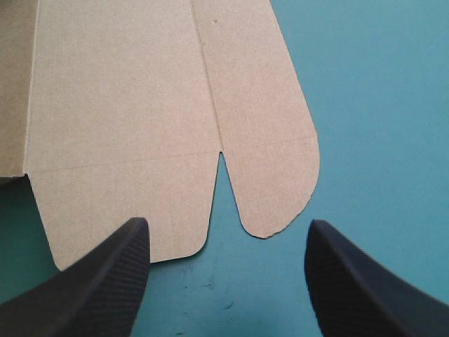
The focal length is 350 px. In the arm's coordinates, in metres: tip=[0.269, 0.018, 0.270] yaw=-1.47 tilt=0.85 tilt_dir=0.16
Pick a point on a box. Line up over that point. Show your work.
Box: pixel (120, 105)
Spot straight below the gripper: (237, 297)
Gap right in the picture ≈ -0.121 m
Gap up in the picture ≈ 0.182 m
Picture right, in the arm's axes = (cos(yaw), sin(yaw)) = (cos(-1.47), sin(-1.47)) = (0.101, -0.995)
Picture up, in the arm's axes = (-sin(yaw), cos(yaw)) = (0.995, 0.101)
Move = gap right · picture right + gap up · picture up = -0.121 · (0.101, -0.995) + 0.182 · (0.995, 0.101) = (0.169, 0.139) m
Goal = tip + move = (0.269, 0.018) + (0.169, 0.139) = (0.438, 0.157) m
Length of the move = √(0.169² + 0.139²) = 0.219 m
Already lined up (within 0.02 m)? 0.219 ≥ 0.02, so no
